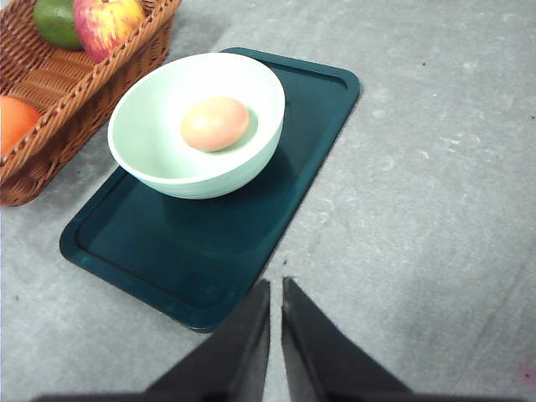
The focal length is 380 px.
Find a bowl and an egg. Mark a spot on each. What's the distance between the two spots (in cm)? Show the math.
Bowl: at (147, 146), depth: about 30.9 cm
Egg: at (214, 123), depth: about 30.3 cm
Difference across the image: about 5.8 cm
Depth difference = 30.9 - 30.3 = 0.6 cm
Total distance = sqrt(difference across the image^2 + depth difference^2) = sqrt(5.8^2 + 0.6^2) = 5.8 cm
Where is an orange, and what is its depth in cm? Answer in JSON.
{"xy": [19, 117], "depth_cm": 32.4}
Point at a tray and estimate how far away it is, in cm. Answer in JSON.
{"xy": [188, 257], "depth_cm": 28.4}
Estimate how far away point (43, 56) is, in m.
0.443
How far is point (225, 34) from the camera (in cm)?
43.9
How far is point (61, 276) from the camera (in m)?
0.293
